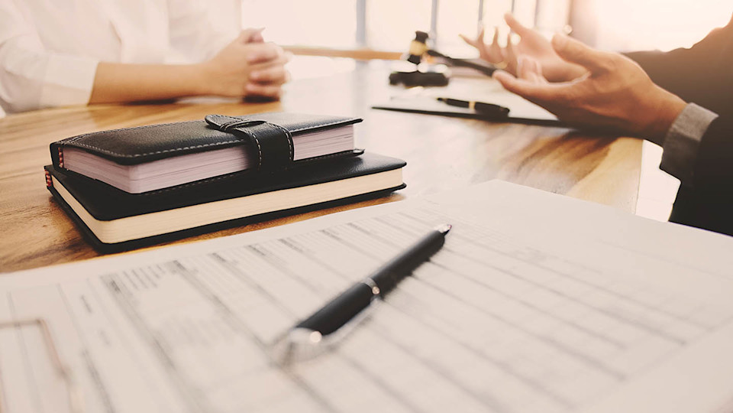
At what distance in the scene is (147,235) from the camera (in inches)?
15.0

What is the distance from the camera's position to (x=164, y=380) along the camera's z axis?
22 cm

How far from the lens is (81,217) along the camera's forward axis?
0.41m

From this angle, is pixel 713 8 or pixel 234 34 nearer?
pixel 234 34

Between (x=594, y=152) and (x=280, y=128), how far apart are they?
482mm

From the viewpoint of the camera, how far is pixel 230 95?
3.56 ft

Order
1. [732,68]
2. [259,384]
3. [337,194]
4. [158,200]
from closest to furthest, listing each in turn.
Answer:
1. [259,384]
2. [158,200]
3. [337,194]
4. [732,68]

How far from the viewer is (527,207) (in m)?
0.45

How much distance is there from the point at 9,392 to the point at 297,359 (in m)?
0.11

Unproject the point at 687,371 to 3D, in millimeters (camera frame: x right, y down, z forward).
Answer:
(143, 73, 232)

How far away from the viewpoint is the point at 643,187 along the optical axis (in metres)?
0.79

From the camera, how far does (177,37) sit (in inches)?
61.4

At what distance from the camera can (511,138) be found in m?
0.79

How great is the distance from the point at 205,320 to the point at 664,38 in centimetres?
349

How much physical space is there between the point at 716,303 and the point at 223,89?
0.97 metres

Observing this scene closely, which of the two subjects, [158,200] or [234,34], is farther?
[234,34]

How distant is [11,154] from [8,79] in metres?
0.49

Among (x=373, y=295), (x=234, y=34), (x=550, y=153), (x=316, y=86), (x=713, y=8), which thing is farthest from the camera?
(x=713, y=8)

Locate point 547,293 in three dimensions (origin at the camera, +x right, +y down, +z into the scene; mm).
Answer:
(104, 50, 299)

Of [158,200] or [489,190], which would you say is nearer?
[158,200]

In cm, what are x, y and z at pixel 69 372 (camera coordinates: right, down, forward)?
(-12, 7, 22)

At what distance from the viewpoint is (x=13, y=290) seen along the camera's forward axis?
291 millimetres

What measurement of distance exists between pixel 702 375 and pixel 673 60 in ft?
3.84
